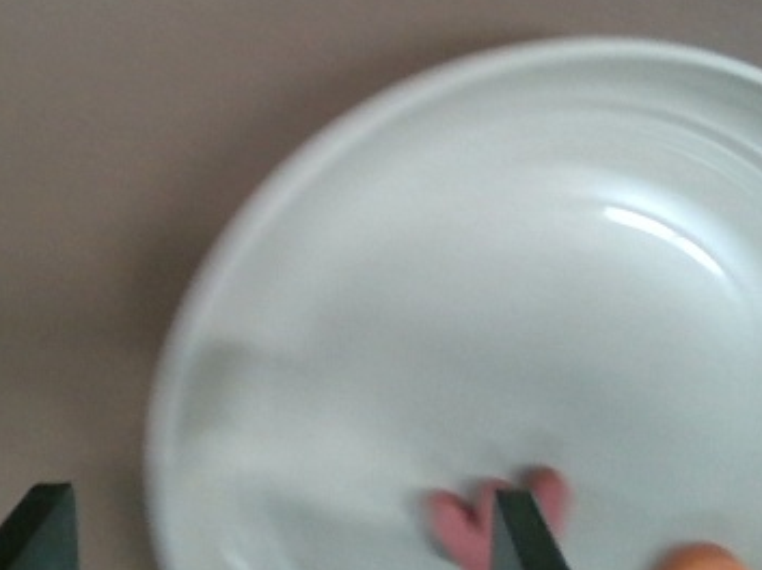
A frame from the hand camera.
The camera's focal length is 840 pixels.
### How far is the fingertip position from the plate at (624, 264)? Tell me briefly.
About 10.2 cm.

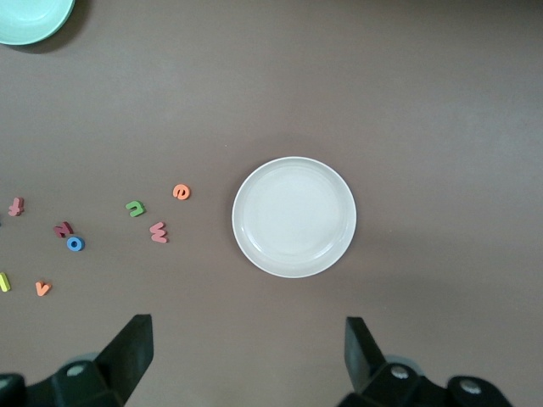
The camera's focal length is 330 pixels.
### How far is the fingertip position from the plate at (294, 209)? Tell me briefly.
About 38.5 cm.

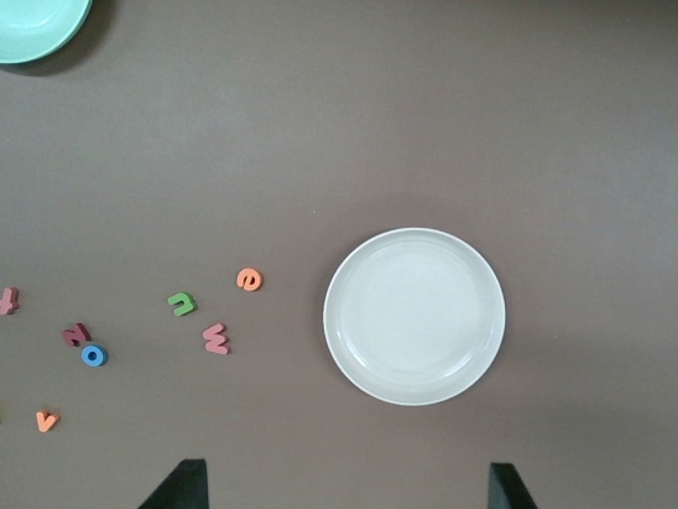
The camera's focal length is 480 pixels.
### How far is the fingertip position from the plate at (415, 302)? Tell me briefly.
About 38.2 cm.

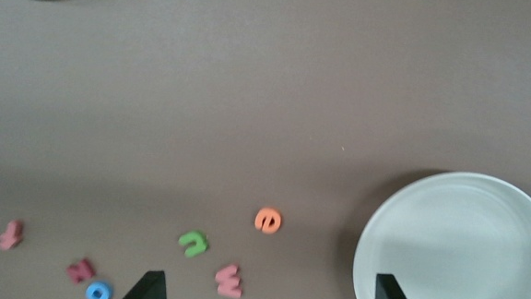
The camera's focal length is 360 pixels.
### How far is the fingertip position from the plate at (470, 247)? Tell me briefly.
About 27.3 cm.

